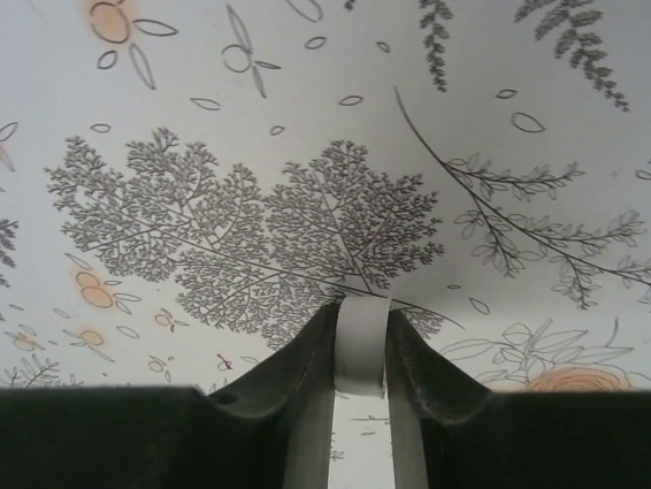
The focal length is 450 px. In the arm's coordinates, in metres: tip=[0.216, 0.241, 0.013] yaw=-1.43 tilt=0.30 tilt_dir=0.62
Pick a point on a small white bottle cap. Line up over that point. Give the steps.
Small white bottle cap: at (364, 346)
Spot straight below the gripper: (360, 316)
Error right in the image: about 0.003 m
Error up in the image: about 0.001 m
Image right, in the arm's axes = (cos(yaw), sin(yaw)) = (cos(-1.43), sin(-1.43)) = (0.140, -0.990)
Image up, in the arm's axes = (-sin(yaw), cos(yaw)) = (0.990, 0.140)
Move = error right * image right + error up * image up = 0.003 * (0.140, -0.990) + 0.001 * (0.990, 0.140) = (0.001, -0.003) m
Target = tip + move = (0.216, 0.241) + (0.001, -0.003) = (0.217, 0.238) m
Distance to move = sqrt(0.001^2 + (-0.003)^2) = 0.003 m
Lined up already (within 0.02 m)? 0.003 < 0.02, so yes
